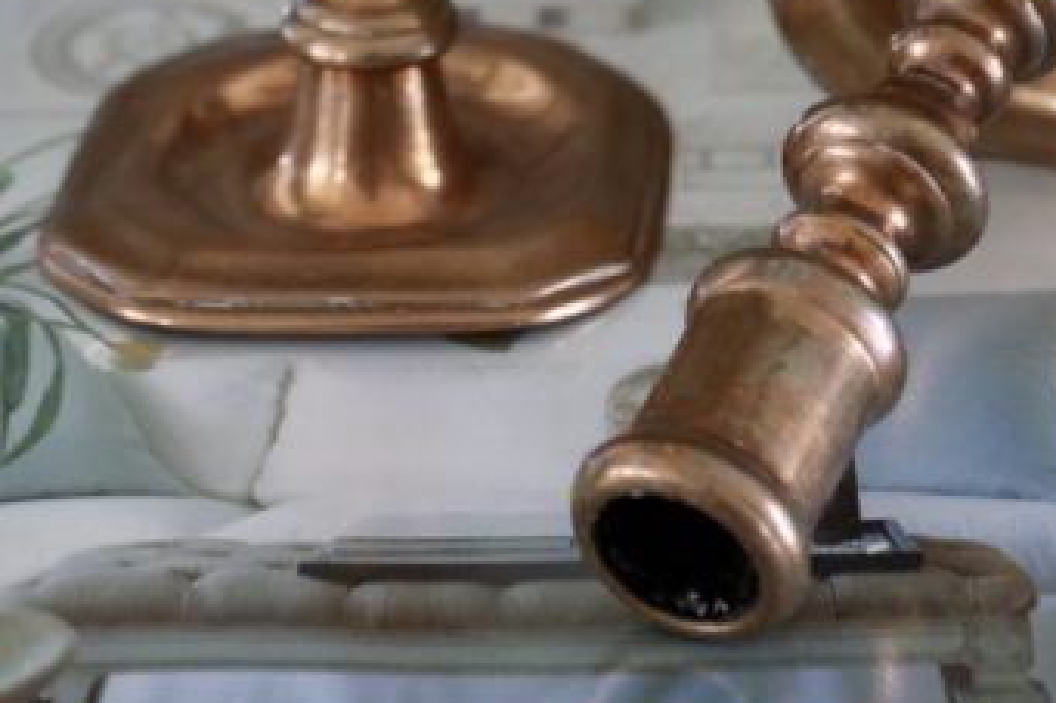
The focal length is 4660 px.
[request] how big is the octagonal base at pixel [407, 280] lengthwise
[reply] Estimated 3.2 in.
